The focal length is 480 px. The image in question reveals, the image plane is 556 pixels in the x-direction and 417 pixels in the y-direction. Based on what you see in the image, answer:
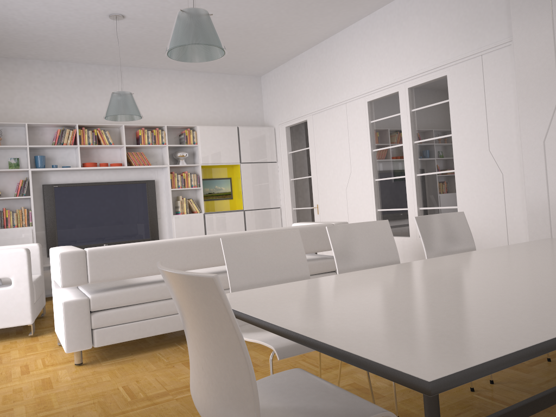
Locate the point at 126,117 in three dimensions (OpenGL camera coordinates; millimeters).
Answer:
(-1898, 1015, -6042)

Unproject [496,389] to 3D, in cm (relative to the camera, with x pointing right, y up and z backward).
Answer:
(117, -102, -258)

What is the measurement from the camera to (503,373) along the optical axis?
2.78 meters

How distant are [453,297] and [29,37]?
6.55 metres

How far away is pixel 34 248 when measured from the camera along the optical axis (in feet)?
17.5

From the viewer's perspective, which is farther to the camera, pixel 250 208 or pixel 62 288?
pixel 250 208

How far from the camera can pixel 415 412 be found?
2377 mm

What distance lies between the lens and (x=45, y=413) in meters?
2.71

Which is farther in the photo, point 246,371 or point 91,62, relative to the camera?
point 91,62

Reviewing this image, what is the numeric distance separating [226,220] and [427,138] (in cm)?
379

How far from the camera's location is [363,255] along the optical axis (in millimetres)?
2858

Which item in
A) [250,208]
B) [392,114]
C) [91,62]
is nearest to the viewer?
[392,114]

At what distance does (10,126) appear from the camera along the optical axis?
271 inches

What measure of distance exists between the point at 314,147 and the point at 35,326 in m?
4.64

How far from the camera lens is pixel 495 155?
492 cm

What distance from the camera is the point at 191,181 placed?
26.4 feet

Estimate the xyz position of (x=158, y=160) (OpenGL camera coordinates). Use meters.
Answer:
(-1.98, 0.62, -7.99)

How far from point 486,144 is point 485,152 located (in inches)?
3.3

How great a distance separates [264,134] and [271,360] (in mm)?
6878

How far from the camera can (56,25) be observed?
19.7 feet

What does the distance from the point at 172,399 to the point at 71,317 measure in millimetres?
1155

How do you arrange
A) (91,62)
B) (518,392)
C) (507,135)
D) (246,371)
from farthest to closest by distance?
(91,62) → (507,135) → (518,392) → (246,371)

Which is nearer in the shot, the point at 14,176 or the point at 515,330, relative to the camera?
the point at 515,330
